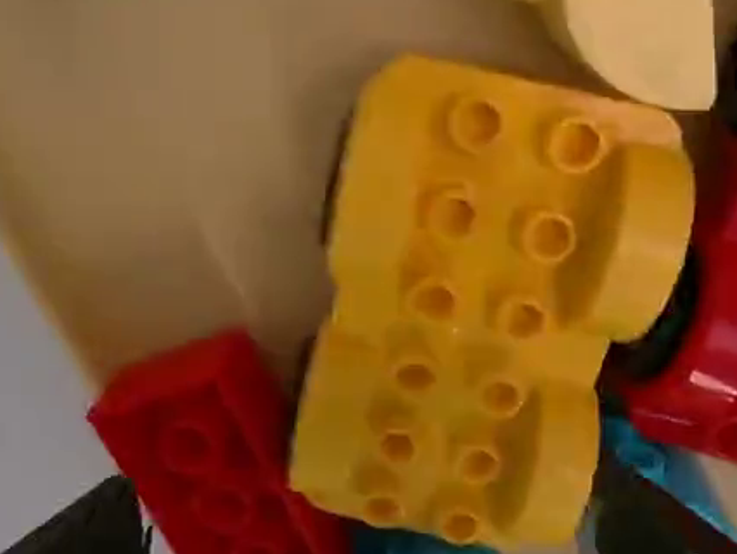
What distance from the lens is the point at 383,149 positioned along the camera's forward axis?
4.24 inches

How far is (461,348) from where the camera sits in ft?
0.40

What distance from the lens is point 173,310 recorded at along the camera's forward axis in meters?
0.15

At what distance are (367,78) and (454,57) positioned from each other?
0.66 inches

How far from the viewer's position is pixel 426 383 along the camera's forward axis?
12.6 cm

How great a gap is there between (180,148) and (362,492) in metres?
0.08

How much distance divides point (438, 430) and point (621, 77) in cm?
7.1

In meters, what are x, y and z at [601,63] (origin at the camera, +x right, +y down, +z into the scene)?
(0.034, -0.031, 0.097)

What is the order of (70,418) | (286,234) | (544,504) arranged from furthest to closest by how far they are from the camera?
(70,418) → (286,234) → (544,504)

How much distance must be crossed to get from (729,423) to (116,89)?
13.2 cm

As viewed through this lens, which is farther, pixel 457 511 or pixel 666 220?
pixel 457 511

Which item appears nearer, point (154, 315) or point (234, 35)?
point (234, 35)

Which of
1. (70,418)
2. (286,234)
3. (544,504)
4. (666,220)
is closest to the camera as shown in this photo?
(666,220)

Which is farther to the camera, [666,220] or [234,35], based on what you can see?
[234,35]

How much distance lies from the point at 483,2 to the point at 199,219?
72 millimetres

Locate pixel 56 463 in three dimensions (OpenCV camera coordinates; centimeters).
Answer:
(-8.5, 5.1, 18.5)

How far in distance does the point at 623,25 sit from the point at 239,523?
0.397 ft

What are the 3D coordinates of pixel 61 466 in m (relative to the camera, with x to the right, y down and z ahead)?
(-0.084, 0.052, 0.185)

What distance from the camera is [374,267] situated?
115 mm

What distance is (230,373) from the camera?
0.453ft

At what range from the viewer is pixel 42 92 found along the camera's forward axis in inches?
5.42

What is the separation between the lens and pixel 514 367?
4.79 inches

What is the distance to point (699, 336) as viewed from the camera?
113 mm
